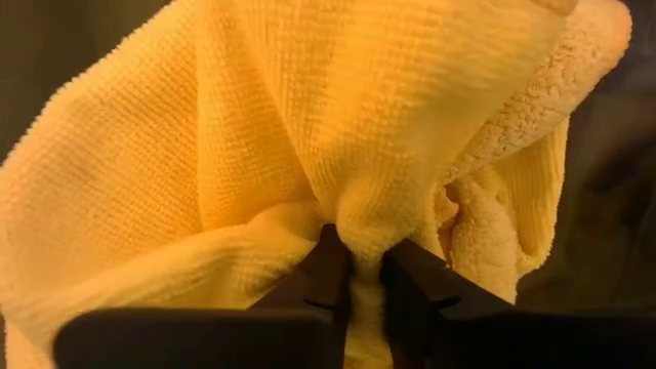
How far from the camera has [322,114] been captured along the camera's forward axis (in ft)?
0.262

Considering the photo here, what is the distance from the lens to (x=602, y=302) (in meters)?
0.168

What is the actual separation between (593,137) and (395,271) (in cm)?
14.3

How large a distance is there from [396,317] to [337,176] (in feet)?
0.124

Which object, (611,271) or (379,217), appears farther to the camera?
(611,271)

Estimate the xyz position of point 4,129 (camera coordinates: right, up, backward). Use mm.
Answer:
(-134, 24, -135)

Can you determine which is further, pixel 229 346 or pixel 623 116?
pixel 623 116

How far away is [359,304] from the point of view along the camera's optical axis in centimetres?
8.9

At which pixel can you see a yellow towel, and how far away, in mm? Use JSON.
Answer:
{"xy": [256, 133], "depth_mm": 89}

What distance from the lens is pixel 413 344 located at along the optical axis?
7.2 centimetres

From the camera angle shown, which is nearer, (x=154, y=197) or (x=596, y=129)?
(x=154, y=197)

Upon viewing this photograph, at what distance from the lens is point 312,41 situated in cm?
7.5

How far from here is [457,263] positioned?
0.334 feet

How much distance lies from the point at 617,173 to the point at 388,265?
0.150 meters

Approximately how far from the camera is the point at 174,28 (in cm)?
8.6

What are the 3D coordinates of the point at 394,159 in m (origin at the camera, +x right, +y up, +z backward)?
(0.015, 0.007, -0.076)

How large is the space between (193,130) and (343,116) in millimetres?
45

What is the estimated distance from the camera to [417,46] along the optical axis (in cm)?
6.9
